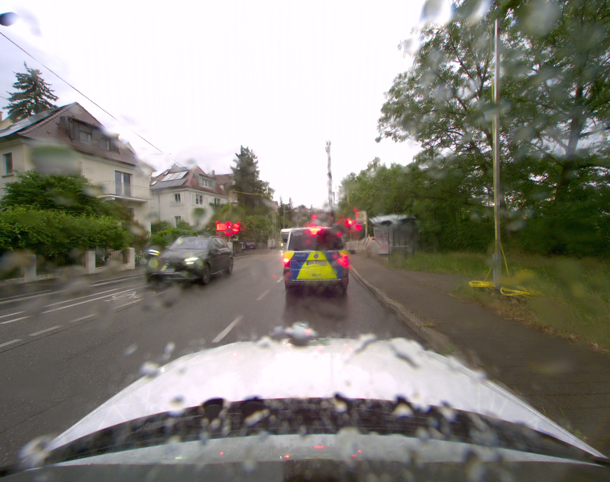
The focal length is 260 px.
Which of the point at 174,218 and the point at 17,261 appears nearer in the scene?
the point at 17,261

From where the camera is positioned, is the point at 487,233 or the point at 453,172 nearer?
the point at 453,172

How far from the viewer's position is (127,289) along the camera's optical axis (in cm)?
841

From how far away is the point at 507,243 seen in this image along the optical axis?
1391 cm

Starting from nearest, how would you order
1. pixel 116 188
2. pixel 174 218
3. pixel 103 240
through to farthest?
1. pixel 103 240
2. pixel 116 188
3. pixel 174 218

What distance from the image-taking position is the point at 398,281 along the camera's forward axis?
8.81 metres

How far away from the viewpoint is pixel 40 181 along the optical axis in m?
13.9

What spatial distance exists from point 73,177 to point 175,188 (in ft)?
64.1

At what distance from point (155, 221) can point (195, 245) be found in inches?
1006

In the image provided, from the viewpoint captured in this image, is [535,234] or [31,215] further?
[535,234]

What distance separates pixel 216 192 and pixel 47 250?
30.7 m

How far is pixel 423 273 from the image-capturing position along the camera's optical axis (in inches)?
402

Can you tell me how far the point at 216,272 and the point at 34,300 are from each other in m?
5.09

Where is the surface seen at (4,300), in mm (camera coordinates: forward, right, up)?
(6803, -7840, -1536)

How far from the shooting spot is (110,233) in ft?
41.6

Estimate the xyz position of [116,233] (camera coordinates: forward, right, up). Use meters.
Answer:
(13.28, -9.63, 0.40)

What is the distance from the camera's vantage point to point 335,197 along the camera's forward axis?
5788 cm

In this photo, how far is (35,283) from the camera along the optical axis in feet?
31.1

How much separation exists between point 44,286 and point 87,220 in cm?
524

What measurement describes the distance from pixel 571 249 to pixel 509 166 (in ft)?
13.8

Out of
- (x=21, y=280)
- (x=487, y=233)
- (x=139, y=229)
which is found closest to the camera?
(x=21, y=280)

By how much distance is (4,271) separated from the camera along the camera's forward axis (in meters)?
9.16

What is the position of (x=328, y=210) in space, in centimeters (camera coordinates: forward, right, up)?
(5795, 538, 674)
